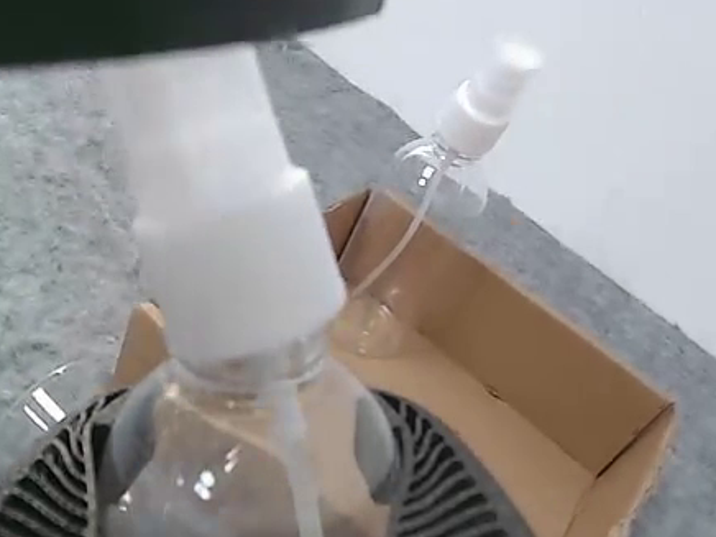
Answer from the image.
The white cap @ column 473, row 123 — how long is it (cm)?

It's 4 centimetres long.

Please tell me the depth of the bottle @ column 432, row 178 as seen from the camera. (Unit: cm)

Somewhere near 29 centimetres.

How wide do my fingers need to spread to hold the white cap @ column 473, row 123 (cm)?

Something like 2 centimetres.

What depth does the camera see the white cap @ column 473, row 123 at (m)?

About 0.26 metres from the camera.

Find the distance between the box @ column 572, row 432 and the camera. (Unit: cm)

That's 33 centimetres.

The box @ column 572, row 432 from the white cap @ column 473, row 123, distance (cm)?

The distance is about 16 centimetres.

